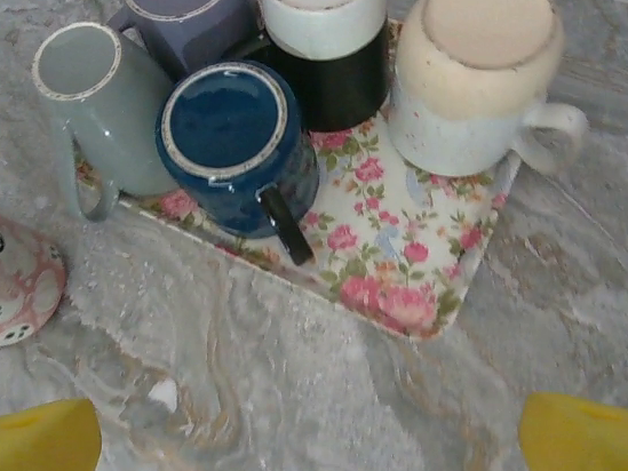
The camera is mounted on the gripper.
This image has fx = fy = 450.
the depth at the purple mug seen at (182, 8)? The camera is 27 cm from the purple mug seen at (182, 8).
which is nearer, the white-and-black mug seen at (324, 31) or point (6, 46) Looks like the white-and-black mug seen at (324, 31).
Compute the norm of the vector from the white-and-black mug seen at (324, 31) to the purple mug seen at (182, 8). It's about 9 cm.
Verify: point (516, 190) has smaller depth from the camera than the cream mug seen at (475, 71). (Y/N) N
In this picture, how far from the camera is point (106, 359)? Close to 30 cm.
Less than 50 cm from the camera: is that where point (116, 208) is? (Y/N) Y
